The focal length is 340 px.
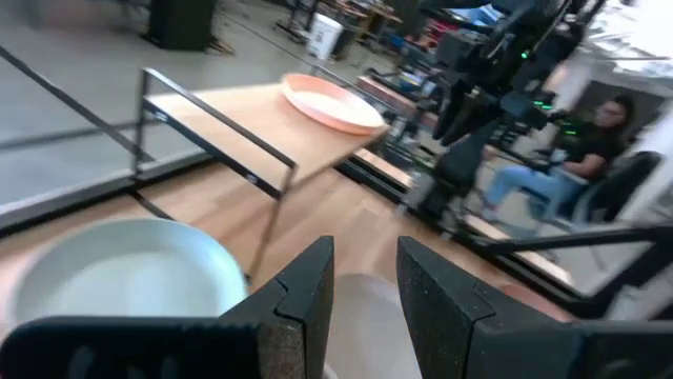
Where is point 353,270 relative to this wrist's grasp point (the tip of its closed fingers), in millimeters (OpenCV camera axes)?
(13, 99, 410)

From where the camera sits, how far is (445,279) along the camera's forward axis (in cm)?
7.4

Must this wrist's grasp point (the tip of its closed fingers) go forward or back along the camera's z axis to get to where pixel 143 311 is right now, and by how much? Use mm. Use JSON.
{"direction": "forward", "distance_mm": 225}

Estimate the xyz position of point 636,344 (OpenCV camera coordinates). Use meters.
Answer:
(0.032, 0.016, 0.036)

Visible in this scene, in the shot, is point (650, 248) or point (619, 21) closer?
point (650, 248)

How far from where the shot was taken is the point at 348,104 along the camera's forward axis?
689 mm

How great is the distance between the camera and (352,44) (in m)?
4.863

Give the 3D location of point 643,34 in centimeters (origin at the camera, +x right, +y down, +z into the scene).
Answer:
(328.0, -170.2, 363.7)

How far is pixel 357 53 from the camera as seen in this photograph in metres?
4.893

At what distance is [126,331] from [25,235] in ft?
1.440

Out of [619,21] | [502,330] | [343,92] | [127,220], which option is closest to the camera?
[502,330]

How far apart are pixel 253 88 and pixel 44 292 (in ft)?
1.236

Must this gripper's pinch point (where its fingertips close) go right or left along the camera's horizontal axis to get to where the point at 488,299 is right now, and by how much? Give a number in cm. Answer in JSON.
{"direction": "right", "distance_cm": 1.9}

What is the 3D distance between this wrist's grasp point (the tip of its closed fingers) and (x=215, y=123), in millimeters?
342

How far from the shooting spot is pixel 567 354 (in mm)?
39

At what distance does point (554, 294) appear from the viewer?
0.678m

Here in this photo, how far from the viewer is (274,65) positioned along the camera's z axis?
429.5 cm

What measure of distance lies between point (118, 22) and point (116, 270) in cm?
405.0

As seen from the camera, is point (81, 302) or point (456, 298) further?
point (81, 302)

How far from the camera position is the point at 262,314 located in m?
0.060

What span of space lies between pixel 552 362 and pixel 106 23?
13.994ft

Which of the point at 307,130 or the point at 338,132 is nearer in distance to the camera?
the point at 307,130

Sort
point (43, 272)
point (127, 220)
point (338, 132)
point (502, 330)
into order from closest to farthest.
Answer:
point (502, 330), point (43, 272), point (127, 220), point (338, 132)

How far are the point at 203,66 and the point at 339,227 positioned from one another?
332.7 centimetres

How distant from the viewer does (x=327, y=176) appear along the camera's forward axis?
2.390 ft

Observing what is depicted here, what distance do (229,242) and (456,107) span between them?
35.3 cm

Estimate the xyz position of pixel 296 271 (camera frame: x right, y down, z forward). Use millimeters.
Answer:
(-10, 18, 78)
